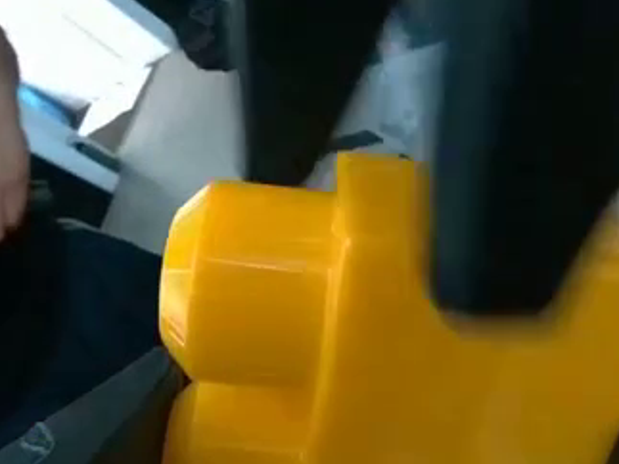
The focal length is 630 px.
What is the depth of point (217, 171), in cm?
303.3
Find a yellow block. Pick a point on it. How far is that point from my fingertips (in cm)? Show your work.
Where the fingertips would meet: at (364, 378), depth ≈ 10.9 cm
Yellow block: at (389, 441), depth ≈ 7.6 cm
Forward = object depth - fingertip depth = 7.6 - 10.9 = -3.3 cm
Right of the fingertips ≈ 0.0 cm
Down from the fingertips ≈ 0.2 cm
Total distance = √(forward² + right² + down²) = √((-3.3)² + 0.0² + 0.2²) = 3.3 cm
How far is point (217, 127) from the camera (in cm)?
324.6
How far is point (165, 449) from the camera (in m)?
0.088
